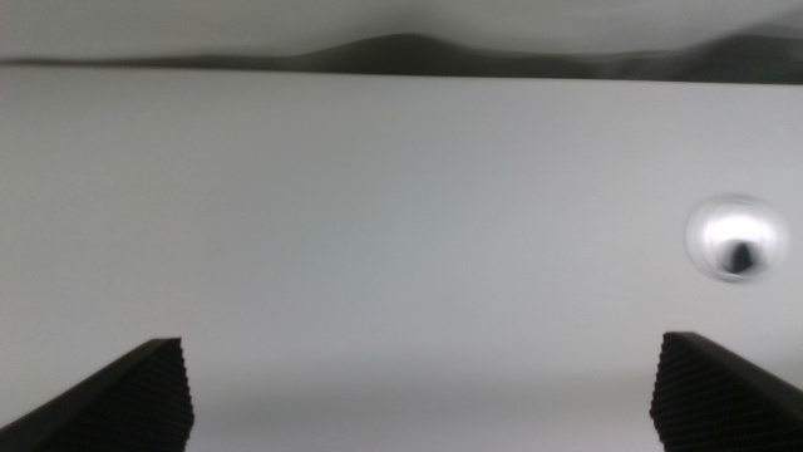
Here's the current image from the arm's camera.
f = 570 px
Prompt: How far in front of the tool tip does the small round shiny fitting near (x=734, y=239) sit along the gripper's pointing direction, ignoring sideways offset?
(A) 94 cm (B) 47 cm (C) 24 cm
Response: (C) 24 cm

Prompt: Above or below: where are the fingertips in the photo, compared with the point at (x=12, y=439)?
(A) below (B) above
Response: (B) above

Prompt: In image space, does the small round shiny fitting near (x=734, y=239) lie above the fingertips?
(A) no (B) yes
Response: (B) yes

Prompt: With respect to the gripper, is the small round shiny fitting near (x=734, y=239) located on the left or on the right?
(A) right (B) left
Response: (A) right

